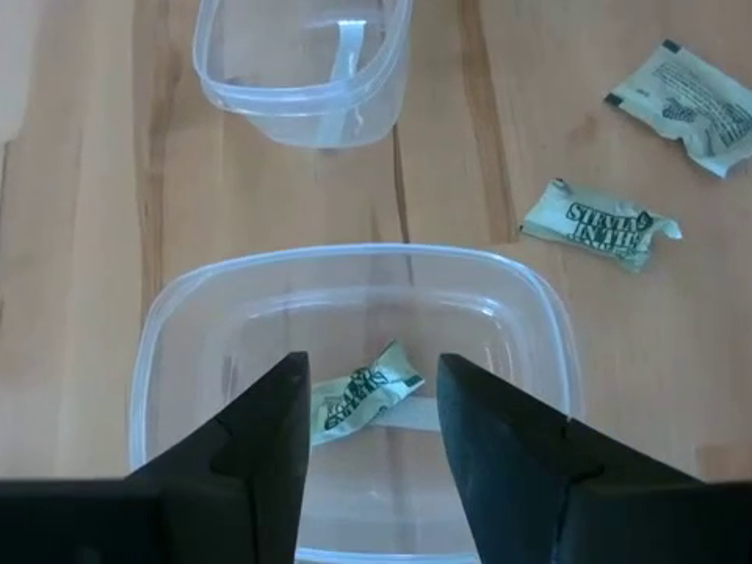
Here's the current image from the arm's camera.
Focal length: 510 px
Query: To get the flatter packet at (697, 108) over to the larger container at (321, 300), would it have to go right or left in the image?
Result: Left
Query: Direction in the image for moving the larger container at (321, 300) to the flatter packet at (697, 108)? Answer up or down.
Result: Up
